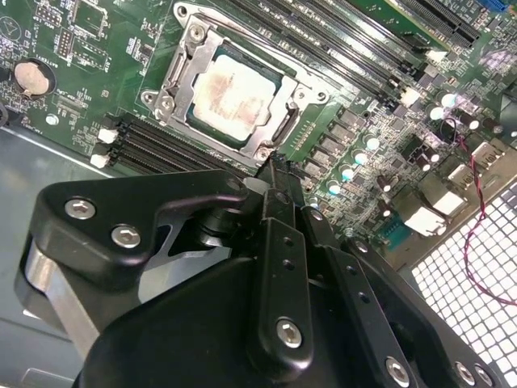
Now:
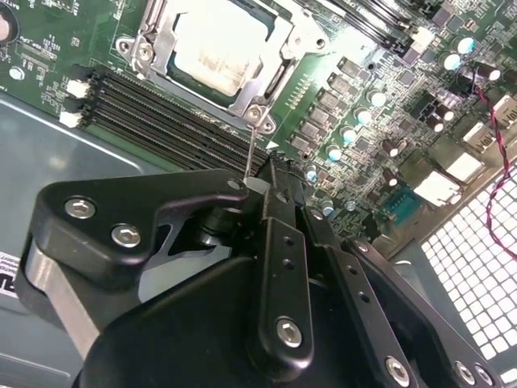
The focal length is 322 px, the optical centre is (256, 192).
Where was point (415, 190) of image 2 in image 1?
[406, 222]
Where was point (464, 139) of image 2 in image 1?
[449, 177]
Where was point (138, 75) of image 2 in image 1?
[160, 122]
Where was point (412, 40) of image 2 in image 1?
[401, 97]
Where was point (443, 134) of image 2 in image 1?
[431, 171]
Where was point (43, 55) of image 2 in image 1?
[76, 104]
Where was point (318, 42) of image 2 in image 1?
[319, 95]
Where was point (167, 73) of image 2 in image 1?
[186, 121]
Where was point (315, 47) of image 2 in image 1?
[317, 99]
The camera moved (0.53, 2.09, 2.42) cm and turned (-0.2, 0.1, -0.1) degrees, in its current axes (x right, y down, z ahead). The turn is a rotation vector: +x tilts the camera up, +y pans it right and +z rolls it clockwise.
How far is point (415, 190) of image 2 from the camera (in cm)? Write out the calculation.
In image 1: (406, 222)
Lens distortion: small
Corrected for the turn = (406, 222) rotated by (0.2, -0.1, 0.1) degrees = (405, 221)
Shift in y = 221 - 190 = 31 px
Pixels from centre = 221 - 192 = 29 px
Depth = (focal length * move down - pixels from centre * move ahead) / shift = (322 * 2.09 - 29 * 2.42) / 31 = (672.98 - 70.18) / 31 = 602.8 / 31 = 19.4 cm
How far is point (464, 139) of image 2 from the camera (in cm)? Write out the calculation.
In image 1: (449, 177)
Lens distortion: small
Corrected for the turn = (449, 177) rotated by (0.2, -0.1, 0.1) degrees = (448, 176)
Shift in y = 176 - 139 = 37 px
Pixels from centre = 176 - 192 = -16 px
Depth = (focal length * move down - pixels from centre * move ahead) / shift = (322 * 2.09 - (-16) * 2.42) / 37 = (672.98 - (-38.72)) / 37 = 711.7 / 37 = 19.2 cm
